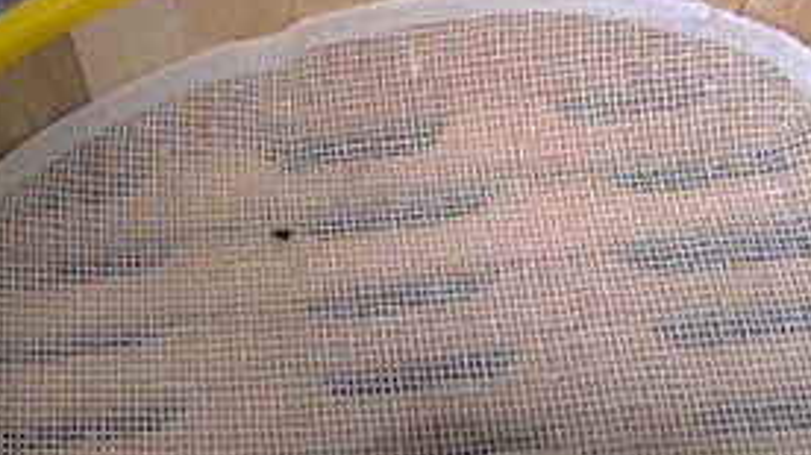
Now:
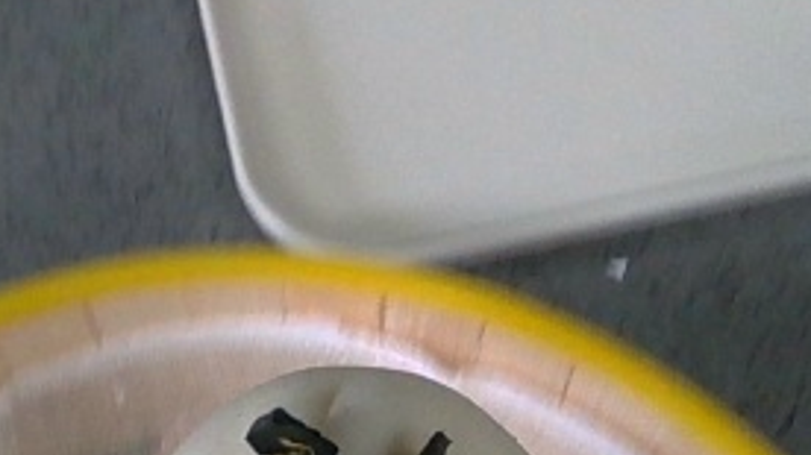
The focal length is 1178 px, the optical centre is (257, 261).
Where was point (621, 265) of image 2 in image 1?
out of view
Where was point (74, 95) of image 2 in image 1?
out of view
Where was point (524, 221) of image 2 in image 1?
out of view
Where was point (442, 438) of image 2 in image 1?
on the gripper
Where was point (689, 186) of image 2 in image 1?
out of view
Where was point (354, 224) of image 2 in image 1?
out of view
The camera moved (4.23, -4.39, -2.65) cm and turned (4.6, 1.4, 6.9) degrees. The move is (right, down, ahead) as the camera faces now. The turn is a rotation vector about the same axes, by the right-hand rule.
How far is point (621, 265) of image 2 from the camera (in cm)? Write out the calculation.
Match in image 1: out of view, so can't triangulate
Depth by eye ≈ 26.4 cm
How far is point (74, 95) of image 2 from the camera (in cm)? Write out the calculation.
Match in image 1: out of view, so can't triangulate
Depth by eye ≈ 30.4 cm
